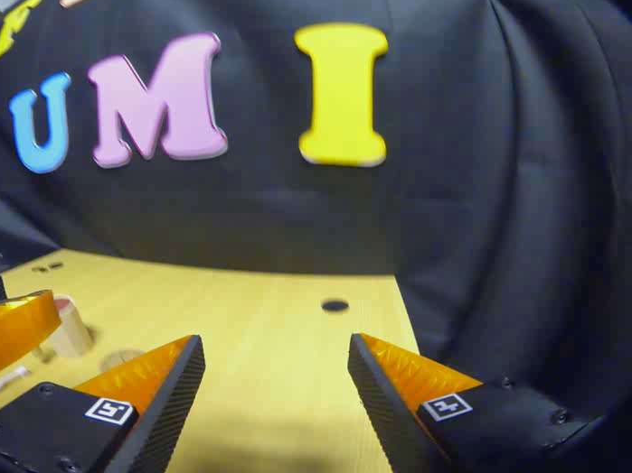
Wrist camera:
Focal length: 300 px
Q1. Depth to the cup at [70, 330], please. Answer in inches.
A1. 11.8 inches

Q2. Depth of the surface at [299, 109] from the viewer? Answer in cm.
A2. 49.6 centimetres

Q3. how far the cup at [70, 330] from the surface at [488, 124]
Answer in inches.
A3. 33.3 inches

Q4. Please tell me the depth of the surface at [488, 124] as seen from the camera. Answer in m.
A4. 0.462 metres

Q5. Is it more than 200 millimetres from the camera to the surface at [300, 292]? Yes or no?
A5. Yes

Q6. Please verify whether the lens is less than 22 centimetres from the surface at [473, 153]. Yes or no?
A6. No

